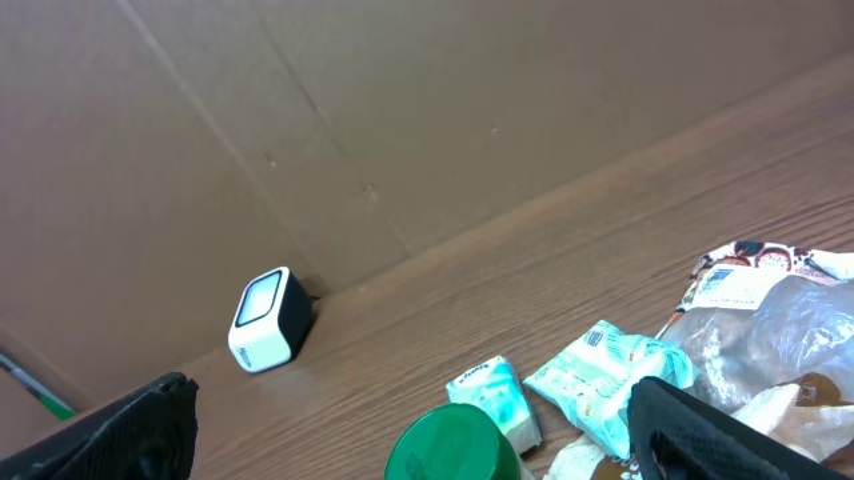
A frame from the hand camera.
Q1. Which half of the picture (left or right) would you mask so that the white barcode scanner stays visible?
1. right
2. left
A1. 1.

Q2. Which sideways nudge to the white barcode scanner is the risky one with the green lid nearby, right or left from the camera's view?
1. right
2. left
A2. 1.

